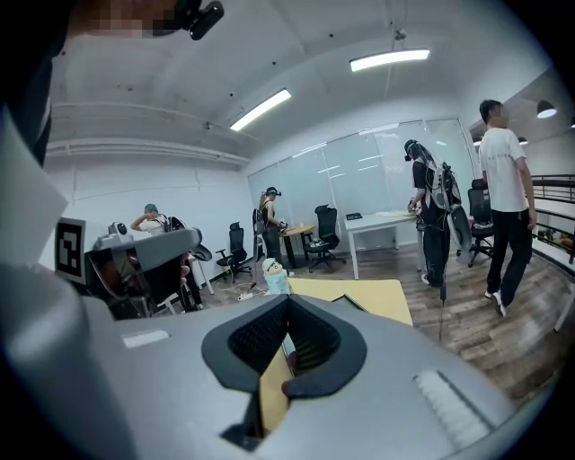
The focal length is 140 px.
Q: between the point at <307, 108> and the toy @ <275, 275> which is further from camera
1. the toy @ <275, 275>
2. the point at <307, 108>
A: 2
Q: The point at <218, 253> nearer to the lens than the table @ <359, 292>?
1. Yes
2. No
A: 2
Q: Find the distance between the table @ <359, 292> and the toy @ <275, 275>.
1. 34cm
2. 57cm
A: 1
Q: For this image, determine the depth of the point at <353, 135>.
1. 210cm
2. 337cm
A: 1
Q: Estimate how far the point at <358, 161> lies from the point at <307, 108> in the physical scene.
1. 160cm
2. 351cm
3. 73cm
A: 1
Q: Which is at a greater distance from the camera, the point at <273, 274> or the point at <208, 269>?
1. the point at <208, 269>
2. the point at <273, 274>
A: 1
